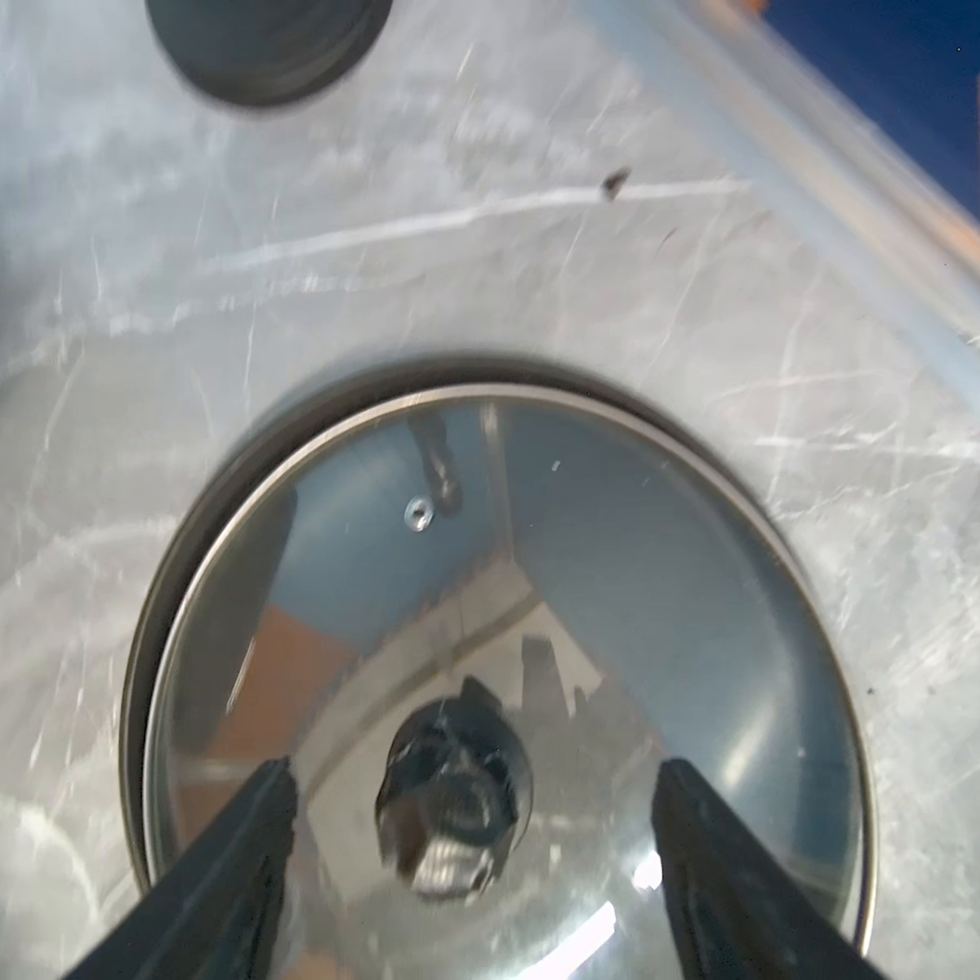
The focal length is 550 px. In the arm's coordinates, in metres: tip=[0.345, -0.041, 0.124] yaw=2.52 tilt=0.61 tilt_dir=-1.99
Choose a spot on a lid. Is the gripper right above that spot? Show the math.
Lid: at (493, 607)
Spot straight below the gripper: (518, 668)
Offset right in the image ≈ -0.010 m
Offset up in the image ≈ 0.020 m
Image right, in the arm's axes = (cos(yaw), sin(yaw)) = (cos(2.52), sin(2.52)) = (-0.813, 0.582)
Image up, in the arm's axes = (-sin(yaw), cos(yaw)) = (-0.582, -0.813)
Move = offset right × image right + offset up × image up = -0.010 × (-0.813, 0.582) + 0.020 × (-0.582, -0.813) = (-0.004, -0.022) m
Goal = tip + move = (0.345, -0.041) + (-0.004, -0.022) = (0.341, -0.063) m
Length of the move = √((-0.004)² + (-0.022)²) = 0.022 m
Lined up (within 0.02 m)? 0.022 ≥ 0.02, so no
